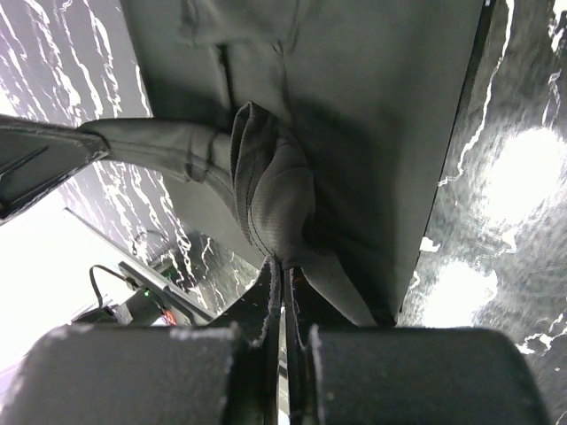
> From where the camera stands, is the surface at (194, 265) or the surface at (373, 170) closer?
surface at (373, 170)
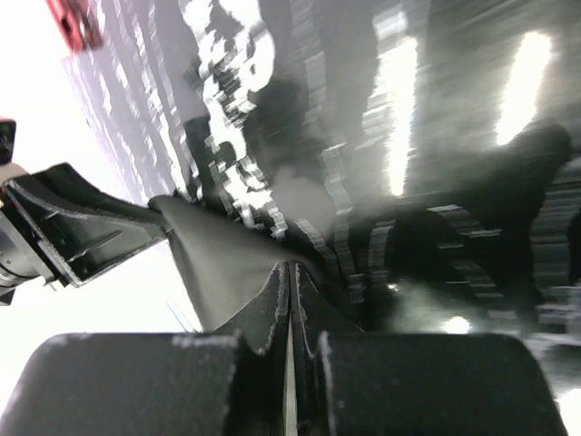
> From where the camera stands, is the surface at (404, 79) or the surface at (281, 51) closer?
surface at (404, 79)
